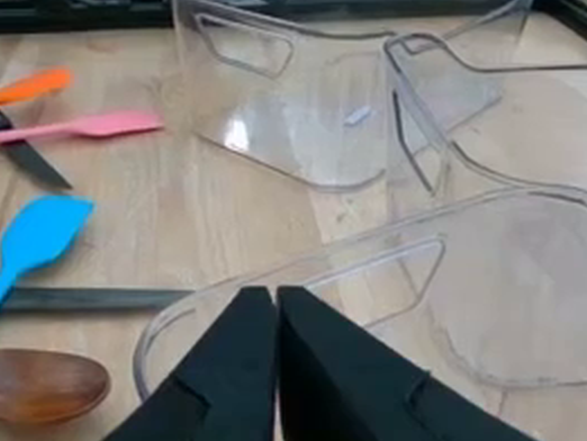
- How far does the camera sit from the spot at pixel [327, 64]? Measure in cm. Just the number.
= 41.6
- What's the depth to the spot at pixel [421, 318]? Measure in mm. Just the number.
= 367
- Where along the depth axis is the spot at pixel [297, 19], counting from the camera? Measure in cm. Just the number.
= 75.1
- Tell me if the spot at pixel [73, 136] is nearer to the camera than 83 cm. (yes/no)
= Yes
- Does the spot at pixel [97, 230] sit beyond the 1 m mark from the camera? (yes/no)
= No
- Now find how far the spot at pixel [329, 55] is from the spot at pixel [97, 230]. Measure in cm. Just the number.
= 16.7
